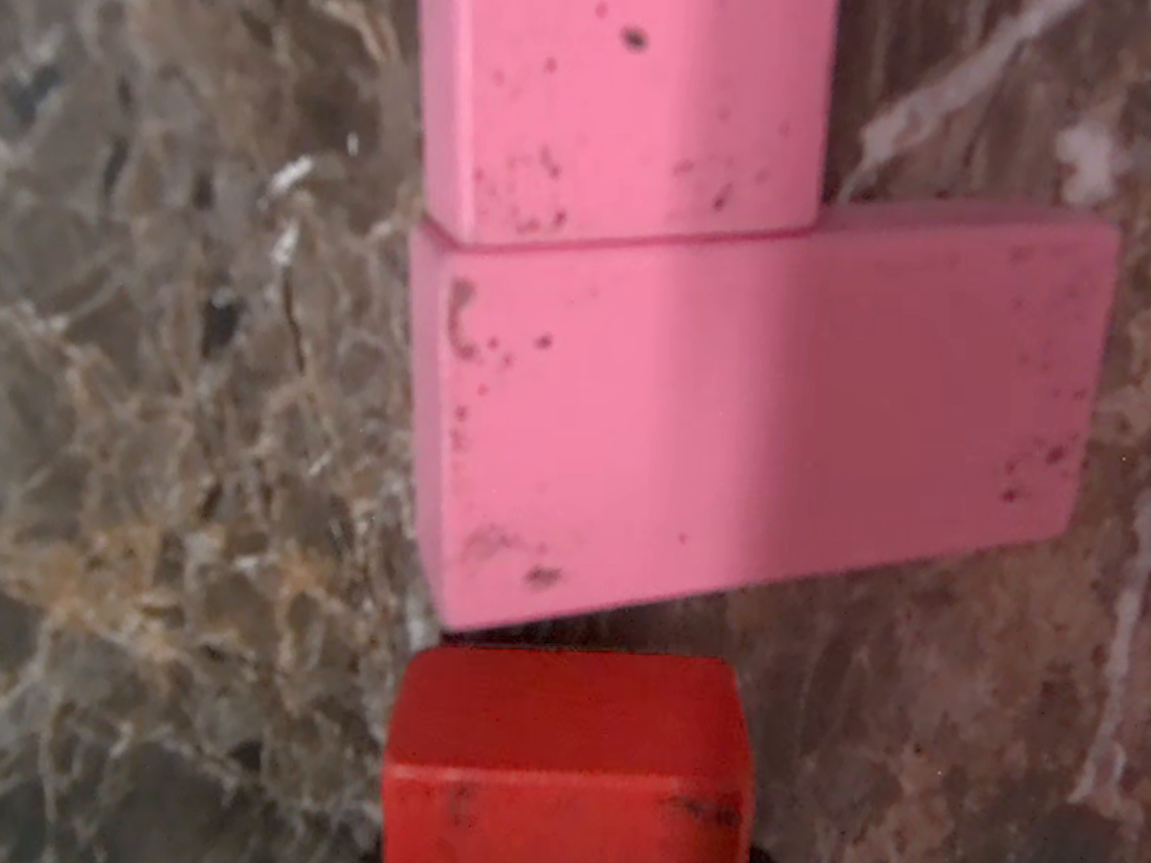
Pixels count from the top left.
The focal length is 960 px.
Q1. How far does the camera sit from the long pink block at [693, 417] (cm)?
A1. 7.7 cm

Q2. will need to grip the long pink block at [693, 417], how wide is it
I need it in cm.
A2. 2.8 cm

